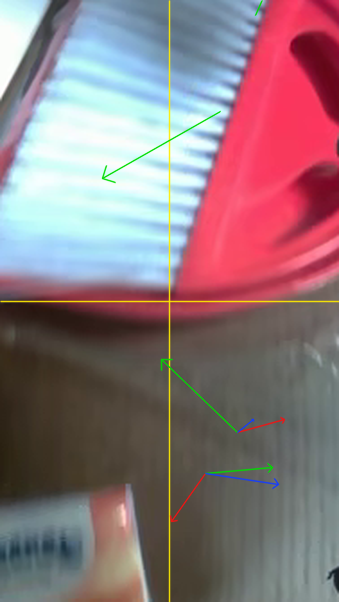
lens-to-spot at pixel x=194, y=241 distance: 17.6 cm
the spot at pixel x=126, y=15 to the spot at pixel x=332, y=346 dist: 13.2 cm
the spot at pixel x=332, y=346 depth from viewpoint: 18.8 cm
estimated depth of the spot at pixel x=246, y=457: 17.3 cm
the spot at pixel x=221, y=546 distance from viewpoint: 16.3 cm
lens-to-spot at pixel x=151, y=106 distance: 19.6 cm
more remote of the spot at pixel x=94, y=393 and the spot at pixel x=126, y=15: the spot at pixel x=126, y=15
